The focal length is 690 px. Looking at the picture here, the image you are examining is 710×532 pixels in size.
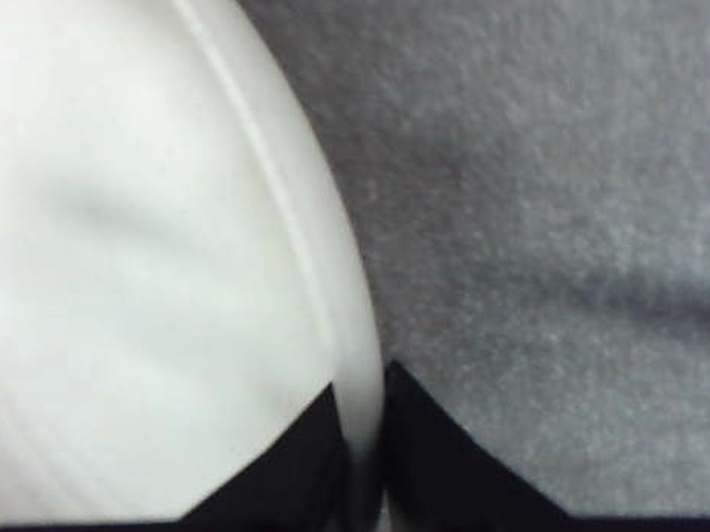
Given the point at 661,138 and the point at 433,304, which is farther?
the point at 433,304

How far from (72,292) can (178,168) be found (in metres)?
0.057

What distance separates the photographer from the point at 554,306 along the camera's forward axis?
14.5 centimetres

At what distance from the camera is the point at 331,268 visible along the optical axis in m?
0.099

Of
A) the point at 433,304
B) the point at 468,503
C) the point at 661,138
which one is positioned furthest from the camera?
the point at 433,304

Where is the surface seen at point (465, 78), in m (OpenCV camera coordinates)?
(0.023, -0.038, 0.140)

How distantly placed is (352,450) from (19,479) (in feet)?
0.492

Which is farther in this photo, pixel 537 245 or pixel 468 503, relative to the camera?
pixel 537 245

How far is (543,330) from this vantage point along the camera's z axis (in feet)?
0.484

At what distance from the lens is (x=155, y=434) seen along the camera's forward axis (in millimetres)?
173

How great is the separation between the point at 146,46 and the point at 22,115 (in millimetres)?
45

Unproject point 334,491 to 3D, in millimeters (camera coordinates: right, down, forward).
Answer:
(-3, 29, 91)

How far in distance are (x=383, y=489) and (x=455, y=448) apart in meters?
0.023

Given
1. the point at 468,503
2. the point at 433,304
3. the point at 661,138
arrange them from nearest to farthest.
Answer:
the point at 468,503 < the point at 661,138 < the point at 433,304

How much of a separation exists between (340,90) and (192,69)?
0.038m

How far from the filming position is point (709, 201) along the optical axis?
126 mm

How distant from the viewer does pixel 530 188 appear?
14.0 cm

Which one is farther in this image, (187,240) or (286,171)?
(187,240)

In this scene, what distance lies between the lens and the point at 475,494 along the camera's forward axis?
84 millimetres

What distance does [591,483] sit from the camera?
153 mm

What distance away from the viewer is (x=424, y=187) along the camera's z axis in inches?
5.93

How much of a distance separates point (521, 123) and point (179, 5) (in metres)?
0.071

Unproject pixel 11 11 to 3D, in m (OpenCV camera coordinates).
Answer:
(-0.070, -0.052, 0.144)
